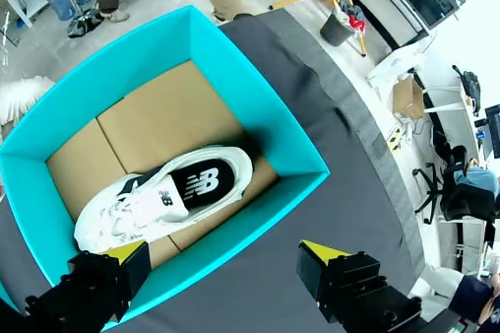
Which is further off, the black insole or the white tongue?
Farther: the black insole
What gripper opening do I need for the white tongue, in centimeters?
About 4.3 centimeters across.
